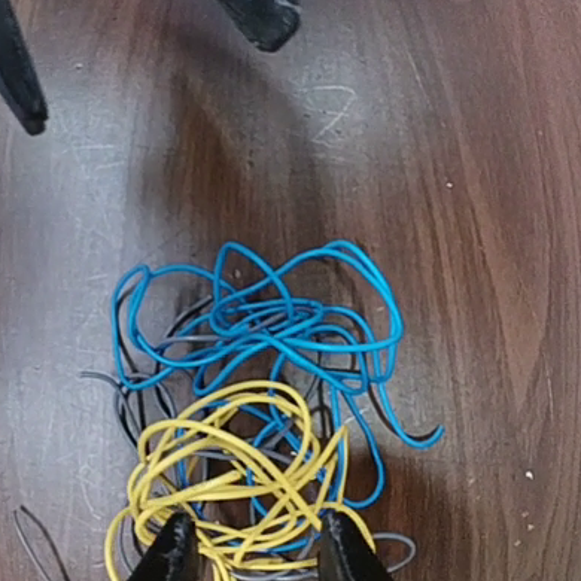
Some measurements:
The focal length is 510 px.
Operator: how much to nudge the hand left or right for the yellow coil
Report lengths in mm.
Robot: left 8mm
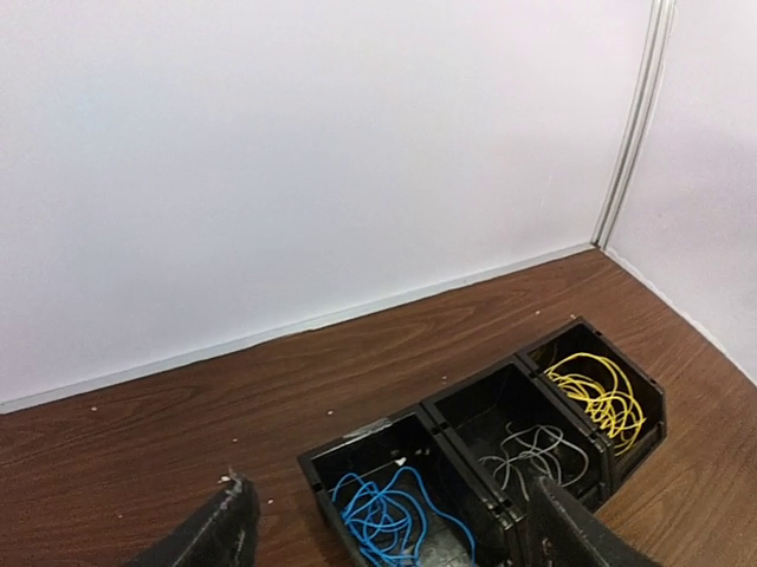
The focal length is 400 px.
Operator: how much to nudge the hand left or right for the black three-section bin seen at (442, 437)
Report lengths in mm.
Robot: right 43mm
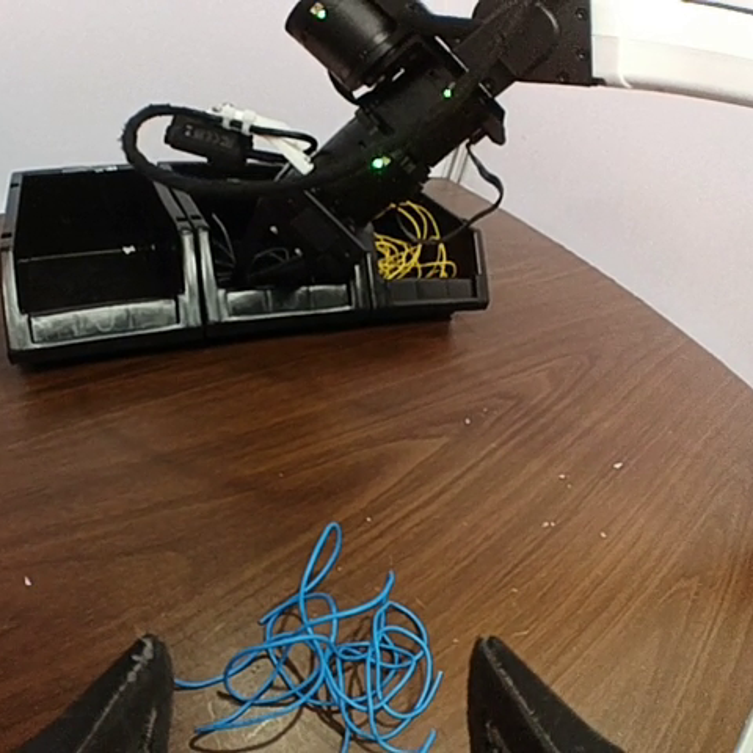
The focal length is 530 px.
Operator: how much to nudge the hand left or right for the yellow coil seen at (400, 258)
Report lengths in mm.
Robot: right 67mm
